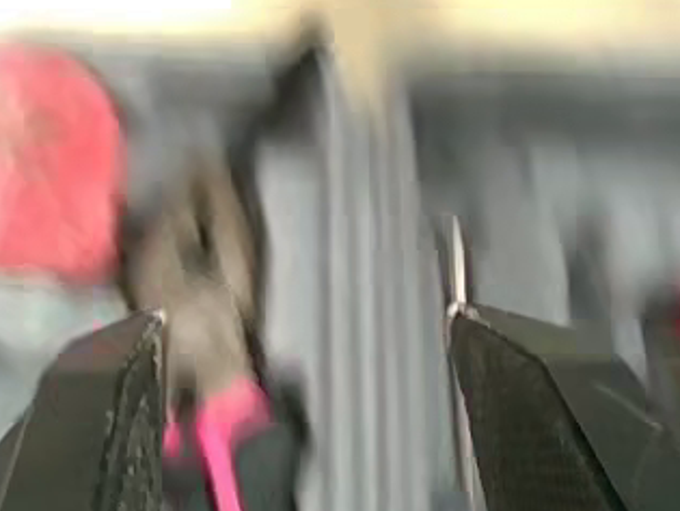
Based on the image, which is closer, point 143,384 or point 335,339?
point 143,384

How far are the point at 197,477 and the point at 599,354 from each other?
0.348ft

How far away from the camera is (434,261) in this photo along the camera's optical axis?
194 millimetres

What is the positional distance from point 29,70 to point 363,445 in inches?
4.70

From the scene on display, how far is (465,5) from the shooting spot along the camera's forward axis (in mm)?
240

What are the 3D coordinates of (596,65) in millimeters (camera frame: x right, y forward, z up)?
(63, 215, 47)

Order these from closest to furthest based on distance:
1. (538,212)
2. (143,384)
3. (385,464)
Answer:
(143,384) → (385,464) → (538,212)

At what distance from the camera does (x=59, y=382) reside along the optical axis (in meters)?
0.075

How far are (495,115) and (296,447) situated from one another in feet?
0.320

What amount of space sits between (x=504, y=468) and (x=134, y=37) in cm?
17.3

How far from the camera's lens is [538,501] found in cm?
7.9

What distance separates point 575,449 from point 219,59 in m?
0.172

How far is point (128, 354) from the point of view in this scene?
0.079m

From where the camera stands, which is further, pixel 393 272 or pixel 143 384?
pixel 393 272

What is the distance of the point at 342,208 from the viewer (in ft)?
0.641

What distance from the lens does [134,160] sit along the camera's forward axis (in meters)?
0.202

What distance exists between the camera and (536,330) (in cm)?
9.0

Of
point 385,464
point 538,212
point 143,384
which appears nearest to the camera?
point 143,384

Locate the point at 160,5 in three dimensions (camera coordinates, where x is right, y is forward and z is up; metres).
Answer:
(-0.050, 0.230, 0.070)

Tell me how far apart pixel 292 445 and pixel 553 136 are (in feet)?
0.337

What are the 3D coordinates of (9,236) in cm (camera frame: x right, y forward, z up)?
(-7.3, 18.0, 0.4)

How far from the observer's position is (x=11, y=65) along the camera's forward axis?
7.84 inches

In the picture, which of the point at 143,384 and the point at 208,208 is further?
the point at 208,208
